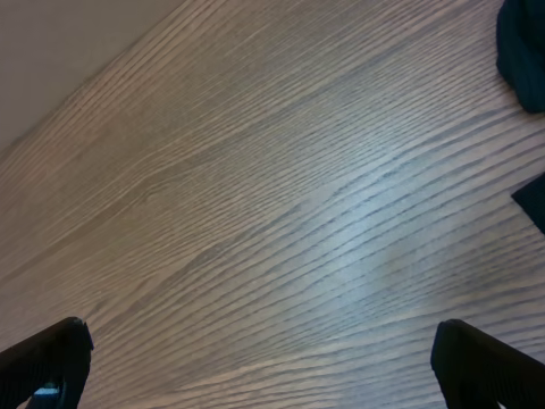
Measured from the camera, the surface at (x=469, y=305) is 29 cm away.
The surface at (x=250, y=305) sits 36 cm from the camera.
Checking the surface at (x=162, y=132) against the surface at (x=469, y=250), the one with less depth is the surface at (x=469, y=250).
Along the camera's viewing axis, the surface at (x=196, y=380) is 38 cm out.
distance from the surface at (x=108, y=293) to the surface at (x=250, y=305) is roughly 18 cm
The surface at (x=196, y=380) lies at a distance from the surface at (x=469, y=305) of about 27 cm.
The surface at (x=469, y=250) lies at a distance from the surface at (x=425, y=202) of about 5 cm.
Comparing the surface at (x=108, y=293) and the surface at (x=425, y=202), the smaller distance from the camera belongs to the surface at (x=425, y=202).
